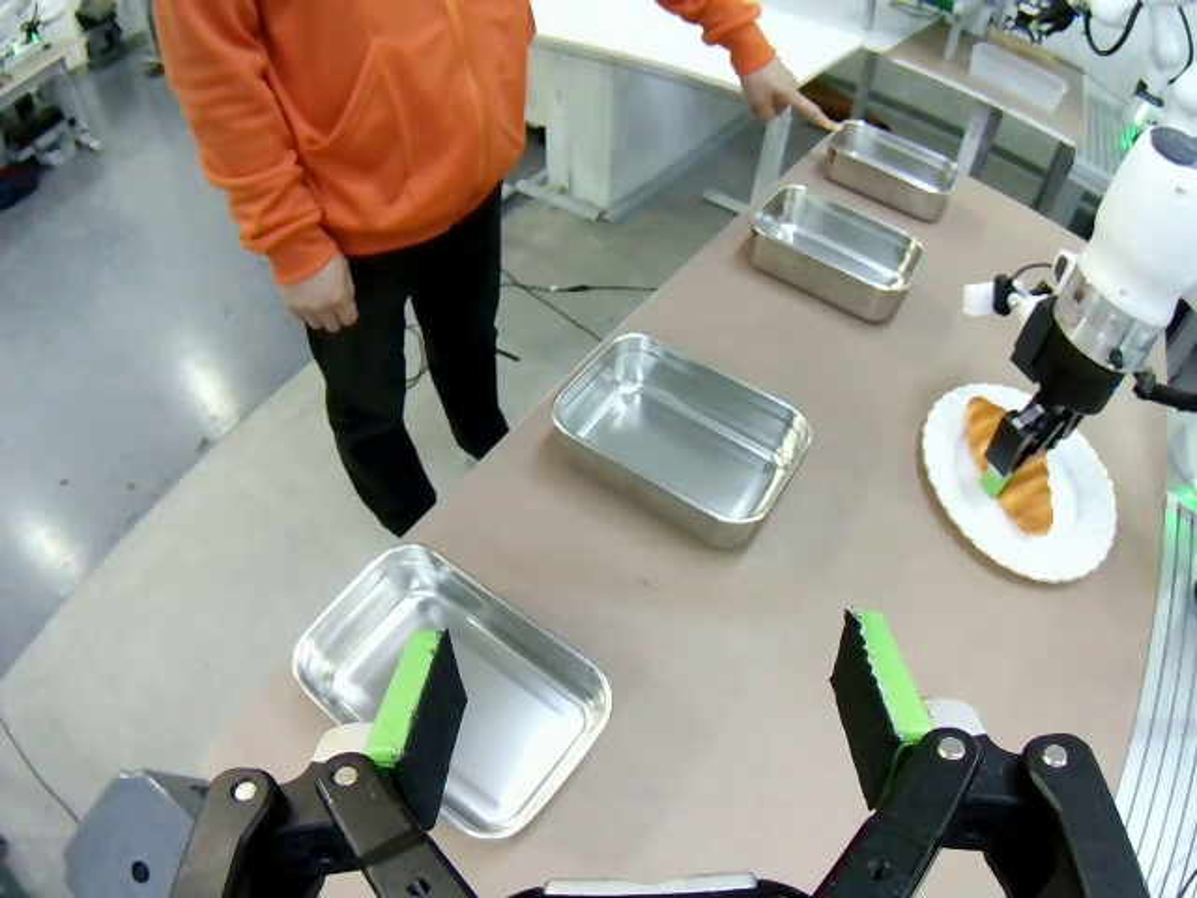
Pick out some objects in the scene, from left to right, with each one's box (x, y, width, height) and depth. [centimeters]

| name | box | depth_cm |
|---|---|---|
| rectangular metal tray | [292, 544, 320, 294] | 43.2 |
| rectangular metal tray | [554, 335, 258, 213] | 56.1 |
| rectangular metal tray | [752, 185, 172, 139] | 73.5 |
| rectangular metal tray | [827, 120, 131, 101] | 87.3 |
| white plate | [922, 384, 195, 198] | 51.1 |
| clear plastic container | [969, 43, 99, 69] | 135.6 |

